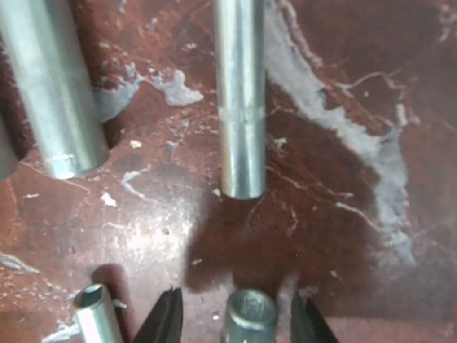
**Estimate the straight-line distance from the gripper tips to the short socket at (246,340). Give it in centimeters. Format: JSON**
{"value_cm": 0.9}

